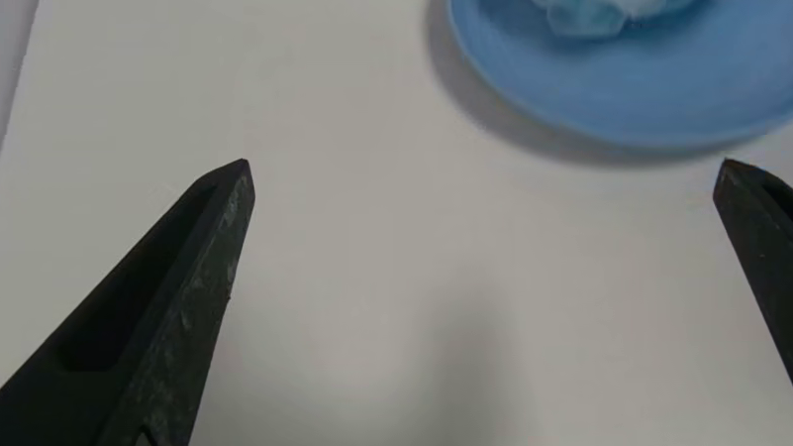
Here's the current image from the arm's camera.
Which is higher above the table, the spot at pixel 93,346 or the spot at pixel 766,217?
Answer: the spot at pixel 93,346
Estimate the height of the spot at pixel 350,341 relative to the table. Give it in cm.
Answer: 0.0 centimetres
